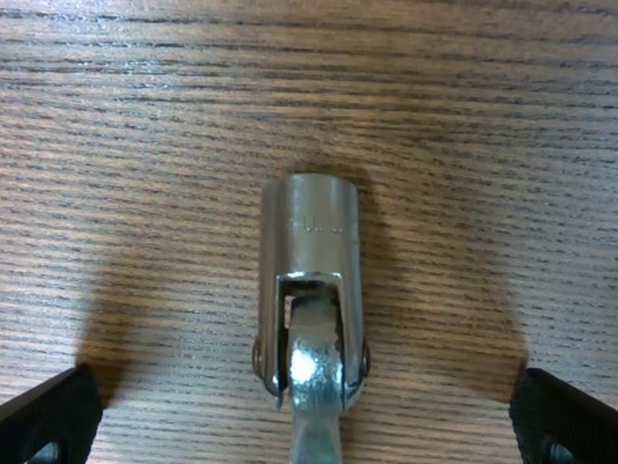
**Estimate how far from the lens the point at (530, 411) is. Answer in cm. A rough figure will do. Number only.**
9

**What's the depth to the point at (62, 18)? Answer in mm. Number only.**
71

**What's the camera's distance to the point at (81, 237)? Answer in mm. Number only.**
85

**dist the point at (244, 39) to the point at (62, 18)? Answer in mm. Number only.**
29

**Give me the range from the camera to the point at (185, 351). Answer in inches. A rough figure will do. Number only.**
4

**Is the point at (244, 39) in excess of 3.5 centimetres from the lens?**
yes

